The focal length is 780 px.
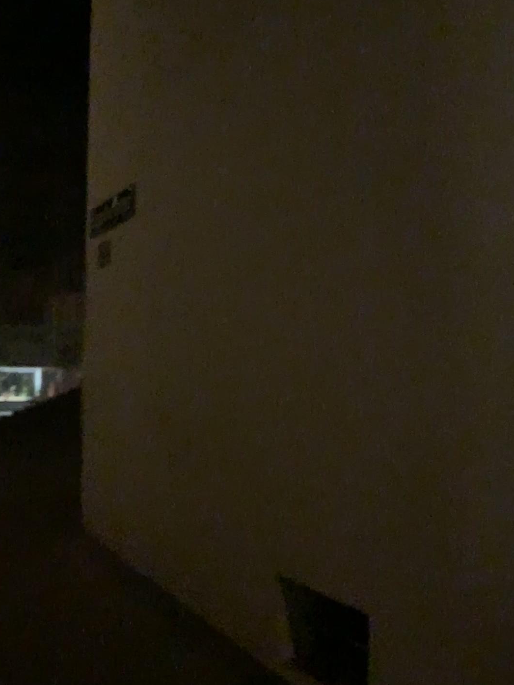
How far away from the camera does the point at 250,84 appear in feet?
12.1

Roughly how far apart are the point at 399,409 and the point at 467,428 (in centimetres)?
33

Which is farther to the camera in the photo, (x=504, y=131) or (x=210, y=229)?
(x=210, y=229)

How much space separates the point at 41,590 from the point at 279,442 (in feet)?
7.06

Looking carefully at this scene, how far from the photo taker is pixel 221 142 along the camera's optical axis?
3.95m

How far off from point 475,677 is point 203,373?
2120 millimetres

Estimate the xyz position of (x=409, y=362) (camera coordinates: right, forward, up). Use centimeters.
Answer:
(51, 261, -7)

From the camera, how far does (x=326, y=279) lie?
10.1ft

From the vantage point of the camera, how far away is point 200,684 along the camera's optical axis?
11.2 ft

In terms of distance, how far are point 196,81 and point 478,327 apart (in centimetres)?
256

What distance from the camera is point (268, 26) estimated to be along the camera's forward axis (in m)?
3.55

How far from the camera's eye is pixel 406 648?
256cm

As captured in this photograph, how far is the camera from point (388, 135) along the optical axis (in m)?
2.75

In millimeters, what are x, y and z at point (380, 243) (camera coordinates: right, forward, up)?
(436, 2772, 348)

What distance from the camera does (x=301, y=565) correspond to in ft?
10.5

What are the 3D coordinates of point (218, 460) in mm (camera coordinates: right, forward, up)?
(-192, 3842, -585)

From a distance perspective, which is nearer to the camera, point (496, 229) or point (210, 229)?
point (496, 229)

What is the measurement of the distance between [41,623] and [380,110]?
309 cm

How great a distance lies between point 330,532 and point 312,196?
1338 mm

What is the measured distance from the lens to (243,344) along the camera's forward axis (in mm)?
3653
